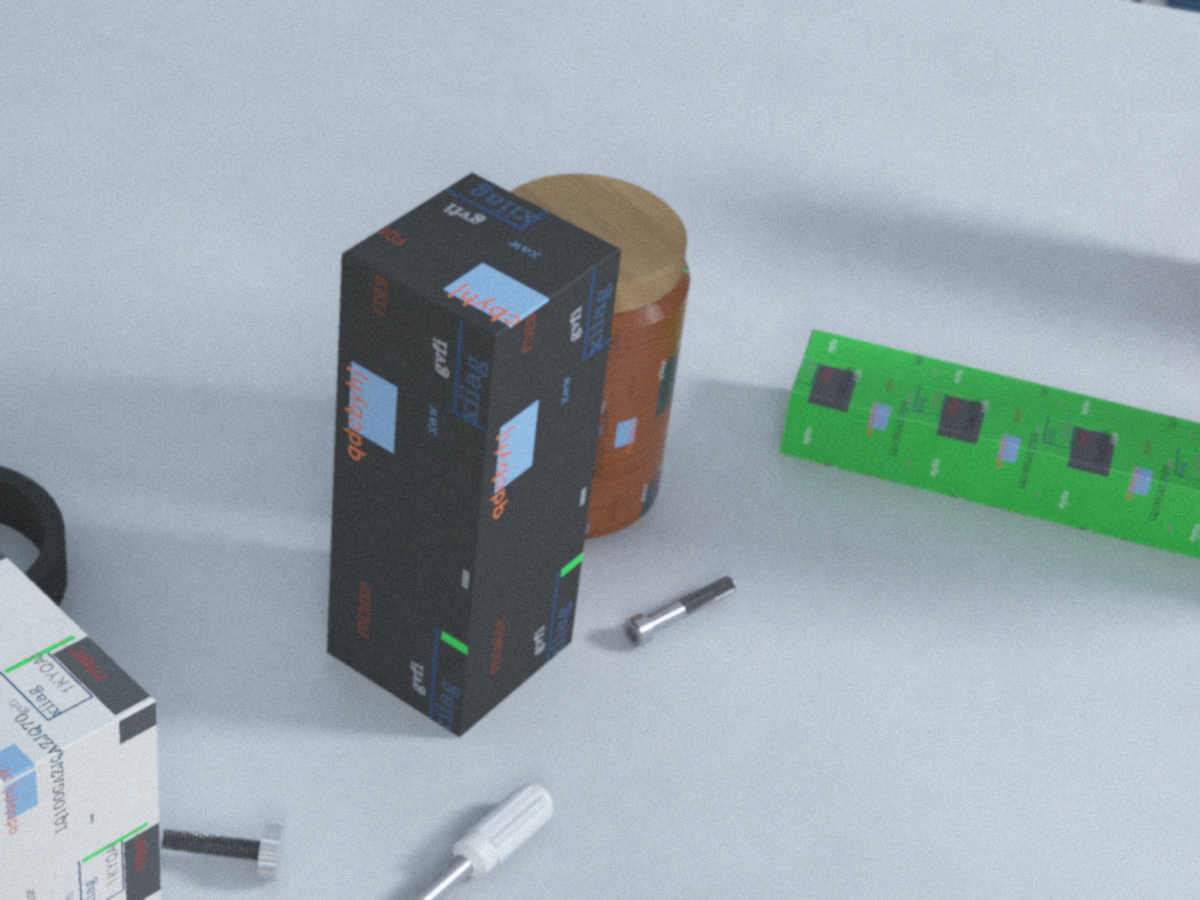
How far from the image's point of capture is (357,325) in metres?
0.840

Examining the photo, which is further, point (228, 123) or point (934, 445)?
point (228, 123)

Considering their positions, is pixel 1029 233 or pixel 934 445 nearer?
pixel 934 445

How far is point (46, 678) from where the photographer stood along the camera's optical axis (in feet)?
2.463

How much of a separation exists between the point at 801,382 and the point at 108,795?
15.78 inches

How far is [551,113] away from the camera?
126.1 cm

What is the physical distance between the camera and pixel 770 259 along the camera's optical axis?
1181 mm

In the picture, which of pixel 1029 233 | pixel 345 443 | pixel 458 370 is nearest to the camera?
pixel 458 370

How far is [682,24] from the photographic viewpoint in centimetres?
134.3

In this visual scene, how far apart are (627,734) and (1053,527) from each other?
23.0 centimetres

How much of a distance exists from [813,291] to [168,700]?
1.298 feet

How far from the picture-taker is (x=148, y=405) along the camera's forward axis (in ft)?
3.452

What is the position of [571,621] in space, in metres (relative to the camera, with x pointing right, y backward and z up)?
(-0.011, -0.957, -0.067)

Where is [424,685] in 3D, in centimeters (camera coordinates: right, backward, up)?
(-6.6, -91.9, -8.8)

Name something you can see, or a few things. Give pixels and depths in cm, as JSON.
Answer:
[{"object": "bolt", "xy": [233, 847], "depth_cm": 85.6}, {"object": "screwdriver", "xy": [491, 839], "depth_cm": 86.6}]

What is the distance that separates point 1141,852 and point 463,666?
261 millimetres

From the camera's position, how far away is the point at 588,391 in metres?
0.875

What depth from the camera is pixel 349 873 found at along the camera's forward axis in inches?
34.15
